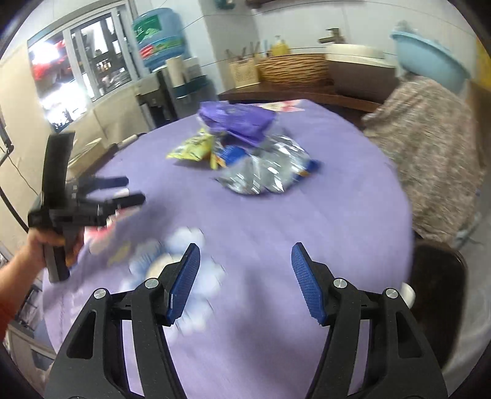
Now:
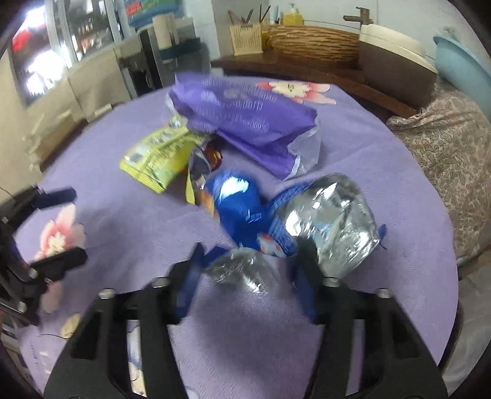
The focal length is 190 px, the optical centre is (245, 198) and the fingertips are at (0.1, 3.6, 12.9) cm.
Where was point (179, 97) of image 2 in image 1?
[205, 114]
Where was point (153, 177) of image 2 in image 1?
[192, 155]
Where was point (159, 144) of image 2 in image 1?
[193, 143]
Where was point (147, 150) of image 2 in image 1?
[186, 146]
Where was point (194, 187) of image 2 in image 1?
[216, 160]
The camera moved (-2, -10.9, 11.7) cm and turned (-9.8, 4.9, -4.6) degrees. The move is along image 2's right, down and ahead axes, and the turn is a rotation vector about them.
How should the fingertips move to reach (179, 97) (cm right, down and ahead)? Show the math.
In image 1: (205, 114)
Lens distortion: too large to triangulate
Depth by eye: about 13.6 cm
Right of the camera: about -5.6 cm
Down from the camera: about -8.5 cm
From the fingertips = (right, down, depth) - fingertips = (-5.6, -8.5, 13.6) - (0.1, 3.6, 12.9) = (-5.7, -12.1, 0.7) cm
Between the fingers? no
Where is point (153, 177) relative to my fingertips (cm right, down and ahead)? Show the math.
In image 1: (192, 155)
Lens distortion: small
With the camera's turn undone = (192, 155) rotated by (9.8, -4.9, 4.6) degrees = (176, 112)
Disparity in y = 112 - 177 = -65 px
Pixels from centre = 112 - 198 = -86 px
Depth = (focal length * move down - pixels from centre * move ahead) / disparity = (190 * (-10.9) - (-86) * 11.7) / (-65) = (-2071 - (-1006.2)) / (-65) = -1064.8 / (-65) = 16.4 cm
Right of the camera: about -8.8 cm
Down from the camera: about -1.9 cm
From the fingertips = (right, down, depth) - fingertips = (-8.8, -1.9, 16.4) - (0.1, 3.6, 12.9) = (-8.9, -5.5, 3.5) cm
Between the fingers? no
